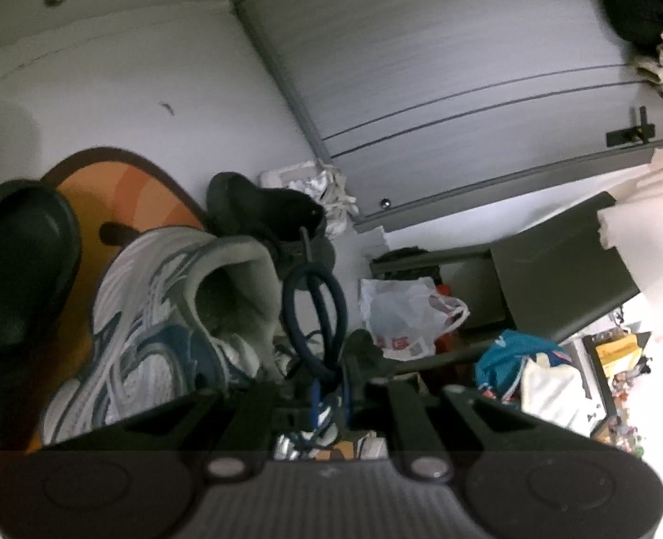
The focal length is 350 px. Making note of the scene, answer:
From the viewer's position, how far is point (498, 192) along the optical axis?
0.848 m

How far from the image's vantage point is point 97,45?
0.256 metres

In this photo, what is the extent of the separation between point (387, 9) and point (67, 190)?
2.325 ft

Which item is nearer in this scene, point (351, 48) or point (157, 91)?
point (157, 91)

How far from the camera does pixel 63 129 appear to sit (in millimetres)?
220

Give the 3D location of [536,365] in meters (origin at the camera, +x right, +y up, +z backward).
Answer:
(0.389, -0.178, -0.554)

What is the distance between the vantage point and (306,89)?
0.740 meters

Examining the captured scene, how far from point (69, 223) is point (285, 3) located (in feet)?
2.326

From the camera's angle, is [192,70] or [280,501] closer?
[280,501]

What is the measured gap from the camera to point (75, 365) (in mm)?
194

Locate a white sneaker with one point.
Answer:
[327,188]

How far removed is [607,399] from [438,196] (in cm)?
89.1

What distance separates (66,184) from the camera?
21.7 cm

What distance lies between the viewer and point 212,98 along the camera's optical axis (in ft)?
1.527

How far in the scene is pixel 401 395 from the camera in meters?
0.089

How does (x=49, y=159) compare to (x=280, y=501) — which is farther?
(x=49, y=159)

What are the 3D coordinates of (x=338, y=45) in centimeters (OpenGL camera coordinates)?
(1.5, 50.5, -66.0)

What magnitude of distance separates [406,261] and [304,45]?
661 millimetres
